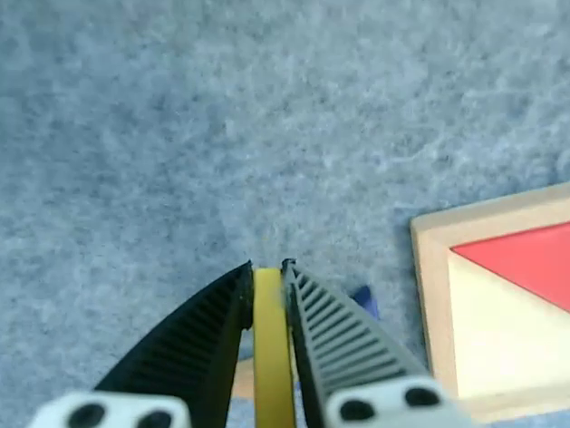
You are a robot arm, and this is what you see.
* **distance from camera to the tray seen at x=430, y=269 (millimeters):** 141
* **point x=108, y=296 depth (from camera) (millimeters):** 157
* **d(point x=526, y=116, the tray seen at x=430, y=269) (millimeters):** 56
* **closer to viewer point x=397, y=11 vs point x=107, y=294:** point x=397, y=11
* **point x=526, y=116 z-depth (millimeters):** 120
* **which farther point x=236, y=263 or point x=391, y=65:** point x=236, y=263
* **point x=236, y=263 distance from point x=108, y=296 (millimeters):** 53
